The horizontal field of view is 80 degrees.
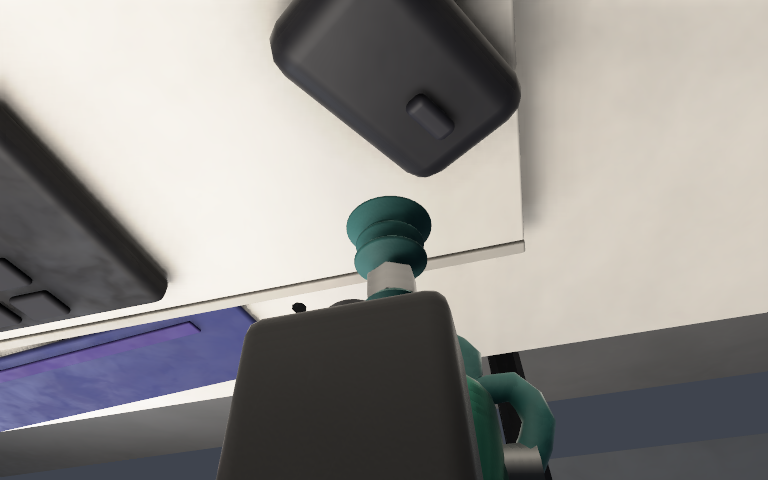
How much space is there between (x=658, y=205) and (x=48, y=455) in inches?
132.21

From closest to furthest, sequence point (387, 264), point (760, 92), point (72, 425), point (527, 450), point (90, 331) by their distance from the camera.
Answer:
1. point (527, 450)
2. point (387, 264)
3. point (760, 92)
4. point (90, 331)
5. point (72, 425)

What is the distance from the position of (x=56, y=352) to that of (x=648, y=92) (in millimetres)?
550

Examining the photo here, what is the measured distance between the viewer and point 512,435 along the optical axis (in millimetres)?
1085

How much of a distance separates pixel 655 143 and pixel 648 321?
232mm

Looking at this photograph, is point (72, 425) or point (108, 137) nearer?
point (108, 137)

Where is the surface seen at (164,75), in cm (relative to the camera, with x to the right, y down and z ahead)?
(-11.1, -8.3, 23.3)

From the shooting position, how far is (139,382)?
1.651 feet

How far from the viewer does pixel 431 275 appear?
0.40 meters

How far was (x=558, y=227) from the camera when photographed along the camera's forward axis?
36.2 centimetres

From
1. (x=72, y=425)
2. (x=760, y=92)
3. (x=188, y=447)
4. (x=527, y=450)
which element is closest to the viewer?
(x=527, y=450)

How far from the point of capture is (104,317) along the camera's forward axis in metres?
0.38

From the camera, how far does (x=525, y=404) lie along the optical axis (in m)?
0.09

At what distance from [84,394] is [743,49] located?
66.1 centimetres

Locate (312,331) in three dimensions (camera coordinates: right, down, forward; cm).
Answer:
(-1.0, 1.3, 6.6)

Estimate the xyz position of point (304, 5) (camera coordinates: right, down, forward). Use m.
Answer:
(-0.032, -0.095, 0.187)

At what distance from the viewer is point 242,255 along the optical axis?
33.2 centimetres

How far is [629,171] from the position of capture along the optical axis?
1.062ft

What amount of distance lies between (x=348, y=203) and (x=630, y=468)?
10.839 feet

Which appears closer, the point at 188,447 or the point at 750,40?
the point at 750,40

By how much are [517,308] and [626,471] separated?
3078 mm

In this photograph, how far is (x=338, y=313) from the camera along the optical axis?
2.66 inches

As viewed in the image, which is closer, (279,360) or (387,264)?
(279,360)
